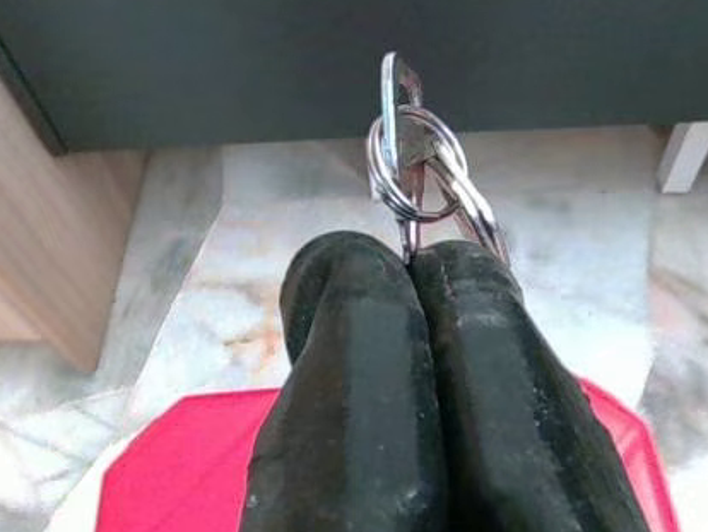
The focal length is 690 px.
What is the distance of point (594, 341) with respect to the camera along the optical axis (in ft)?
2.620

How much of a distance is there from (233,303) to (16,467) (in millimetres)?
304

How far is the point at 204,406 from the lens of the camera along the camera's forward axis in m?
0.330

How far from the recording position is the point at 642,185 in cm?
91.4

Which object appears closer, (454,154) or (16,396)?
(454,154)

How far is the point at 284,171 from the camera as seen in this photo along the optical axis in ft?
3.242

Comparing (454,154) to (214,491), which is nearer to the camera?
(454,154)

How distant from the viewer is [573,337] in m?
0.802

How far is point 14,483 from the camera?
2.514 ft

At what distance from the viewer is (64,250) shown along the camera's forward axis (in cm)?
76.6

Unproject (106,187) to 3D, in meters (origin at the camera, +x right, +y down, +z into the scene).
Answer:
(-0.310, -0.099, 0.870)

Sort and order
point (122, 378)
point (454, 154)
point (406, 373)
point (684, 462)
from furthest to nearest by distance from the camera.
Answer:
point (122, 378), point (684, 462), point (454, 154), point (406, 373)

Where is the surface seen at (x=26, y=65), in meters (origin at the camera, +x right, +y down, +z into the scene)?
(-0.306, -0.187, 0.648)

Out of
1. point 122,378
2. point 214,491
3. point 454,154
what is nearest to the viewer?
point 454,154

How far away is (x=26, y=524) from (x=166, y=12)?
0.547 m

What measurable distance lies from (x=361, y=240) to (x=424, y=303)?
0.041ft

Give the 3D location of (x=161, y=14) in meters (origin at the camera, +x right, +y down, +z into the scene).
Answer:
(-0.167, -0.218, 0.598)

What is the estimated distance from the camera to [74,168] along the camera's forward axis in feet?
2.611

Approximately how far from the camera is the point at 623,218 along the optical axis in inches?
35.00

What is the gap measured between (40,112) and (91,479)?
0.394 meters

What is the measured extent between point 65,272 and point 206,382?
7.84 inches

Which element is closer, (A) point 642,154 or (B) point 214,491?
(B) point 214,491

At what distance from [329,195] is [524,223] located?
0.266m
